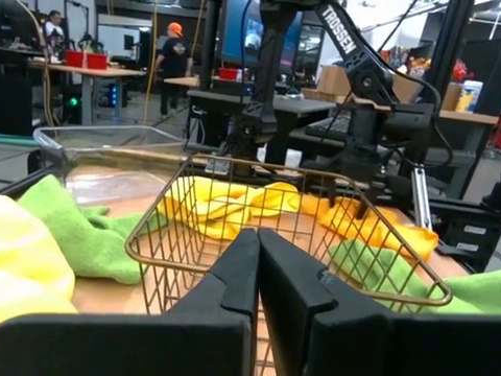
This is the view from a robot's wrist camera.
vertical end effector jog to the green towel near column 487, row 292 in wrist frame (centimeters) = down 18.1
tool tip to the yellow cloth near column 214, row 205 along axis (centimeters) = 40.8
lateral gap from the fingertips to the yellow cloth near column 214, row 205 (centimeters) = left 2.8
remaining stroke from the jaw tips to the green towel near column 487, row 292 (centimeters) = 22.0
